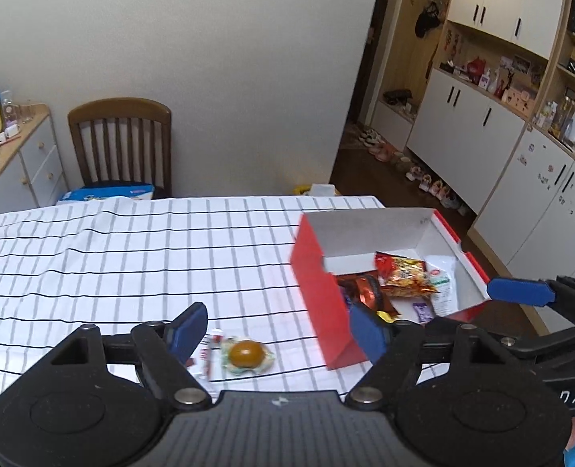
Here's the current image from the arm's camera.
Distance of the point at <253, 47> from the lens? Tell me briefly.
Depth: 0.971 m.

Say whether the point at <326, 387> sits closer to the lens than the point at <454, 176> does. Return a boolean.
True

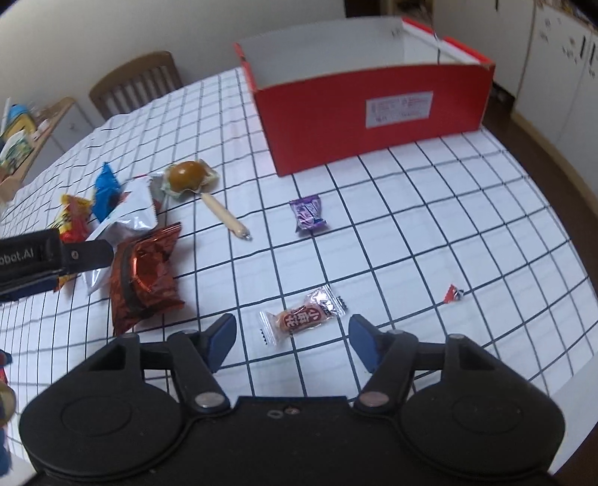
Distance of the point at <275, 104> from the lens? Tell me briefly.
Depth: 0.215 m.

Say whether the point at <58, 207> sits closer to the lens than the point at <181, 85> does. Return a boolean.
True

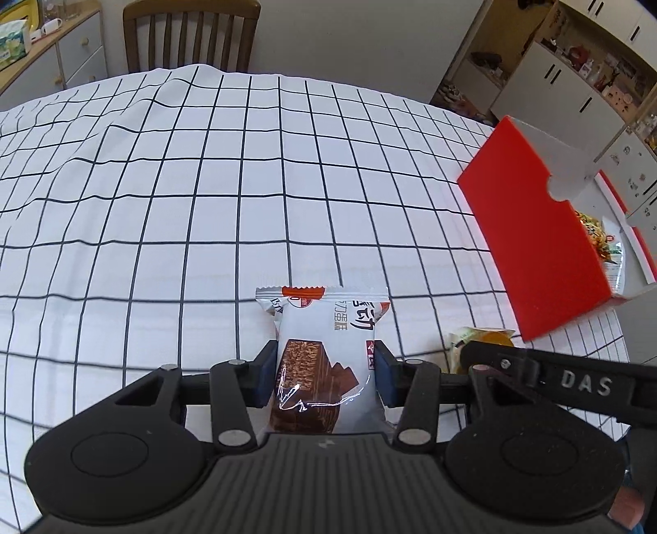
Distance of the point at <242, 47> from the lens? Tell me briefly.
Depth: 0.691 m.

